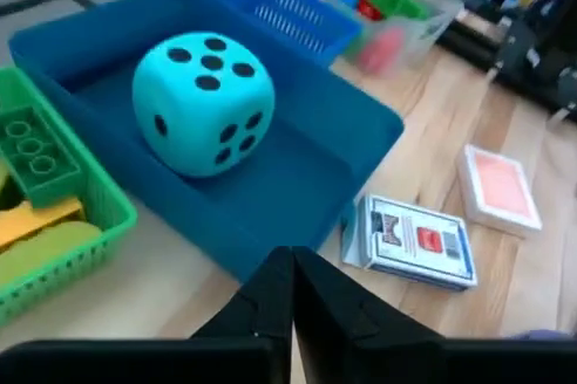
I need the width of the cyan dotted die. About 4.0 in.
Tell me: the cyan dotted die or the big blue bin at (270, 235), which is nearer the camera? The cyan dotted die.
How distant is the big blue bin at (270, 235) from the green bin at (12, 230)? About 6.7 in.
